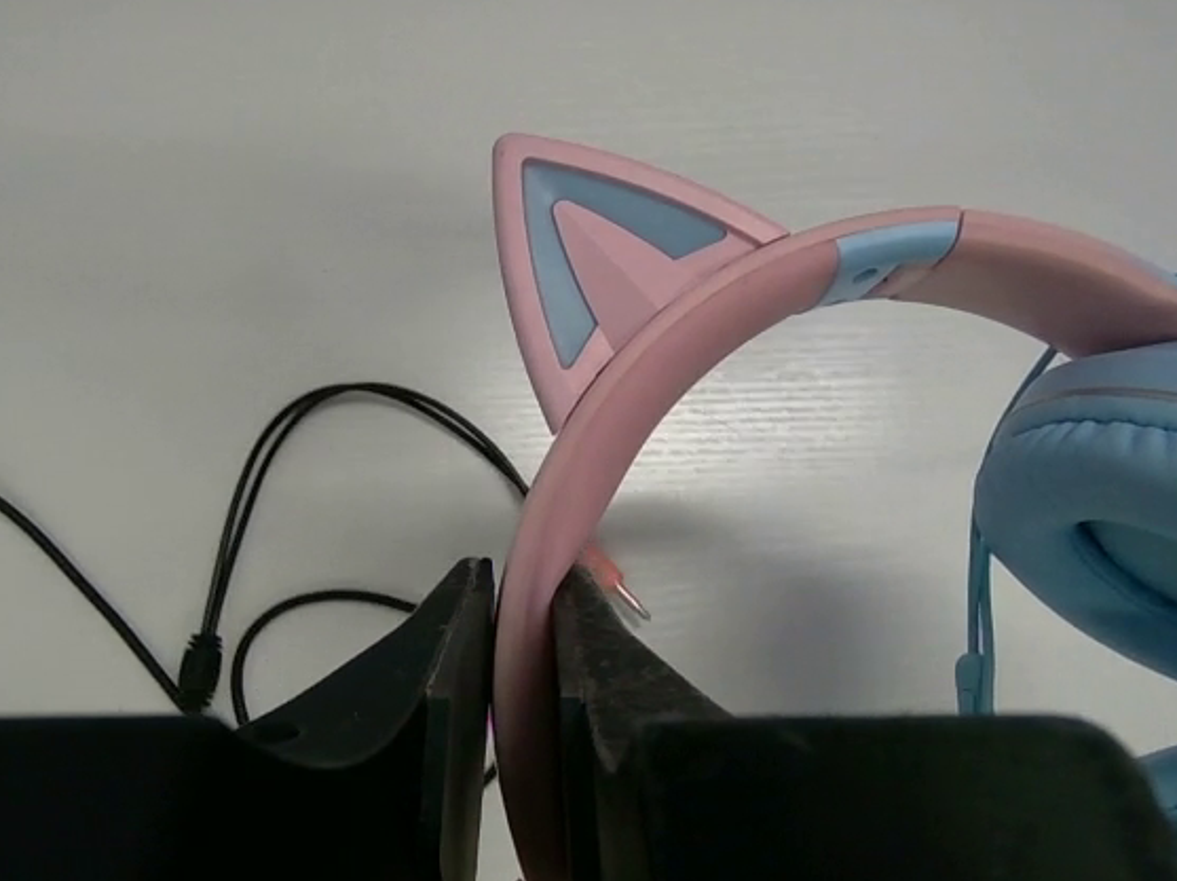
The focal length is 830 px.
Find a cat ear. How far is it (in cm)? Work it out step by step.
Location: (603, 233)
Edges: (505, 138), (654, 313)
Apparent size = √((654 − 505)² + (313 − 138)²) = 230 px
True size ≈ 3.9 cm
Distance from the camera = focal length × true size / apparent size = 830 × 3.9 / 230 = 14.1 cm
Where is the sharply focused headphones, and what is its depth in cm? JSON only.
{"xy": [641, 275], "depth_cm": 13.8}
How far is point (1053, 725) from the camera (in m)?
0.034
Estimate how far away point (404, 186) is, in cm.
27.6
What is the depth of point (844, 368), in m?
0.282
